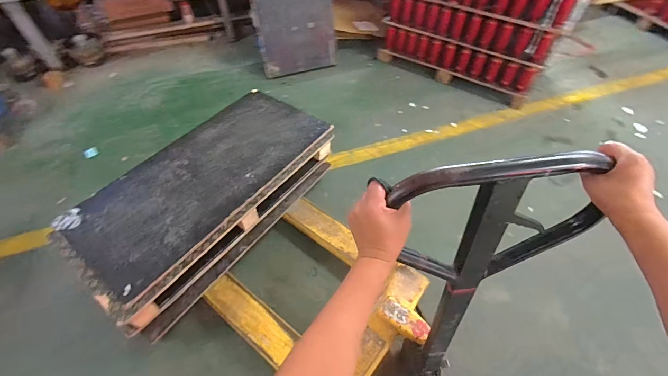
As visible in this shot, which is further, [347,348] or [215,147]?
[215,147]

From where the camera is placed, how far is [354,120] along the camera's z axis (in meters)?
2.320

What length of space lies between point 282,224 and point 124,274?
2.323ft

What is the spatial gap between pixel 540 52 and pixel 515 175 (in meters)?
2.368

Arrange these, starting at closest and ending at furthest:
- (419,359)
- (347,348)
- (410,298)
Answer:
(347,348) → (419,359) → (410,298)

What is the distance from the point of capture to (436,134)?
2177mm

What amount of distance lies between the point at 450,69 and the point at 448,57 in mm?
92

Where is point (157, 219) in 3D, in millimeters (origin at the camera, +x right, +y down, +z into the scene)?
(-743, 133, 1350)

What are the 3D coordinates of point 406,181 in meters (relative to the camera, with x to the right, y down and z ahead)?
(0.096, -0.008, 0.430)

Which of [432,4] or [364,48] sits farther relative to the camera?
[364,48]

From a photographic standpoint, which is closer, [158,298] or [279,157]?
[158,298]

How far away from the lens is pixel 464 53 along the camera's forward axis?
2.427m

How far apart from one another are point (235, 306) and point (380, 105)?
5.415ft

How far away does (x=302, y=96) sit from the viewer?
2335 millimetres

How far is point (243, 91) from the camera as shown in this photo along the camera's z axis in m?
2.504

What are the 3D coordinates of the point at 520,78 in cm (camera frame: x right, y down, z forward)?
(126.8, -74.8, 224.2)

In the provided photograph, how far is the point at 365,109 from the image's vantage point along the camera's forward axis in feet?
7.650

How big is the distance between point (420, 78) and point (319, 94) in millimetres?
805

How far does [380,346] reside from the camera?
105.1cm

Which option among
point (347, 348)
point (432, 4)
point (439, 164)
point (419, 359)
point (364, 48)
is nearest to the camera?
point (347, 348)

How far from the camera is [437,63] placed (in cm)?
262.2

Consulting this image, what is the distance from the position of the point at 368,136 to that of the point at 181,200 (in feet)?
4.492

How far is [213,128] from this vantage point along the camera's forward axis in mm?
1677
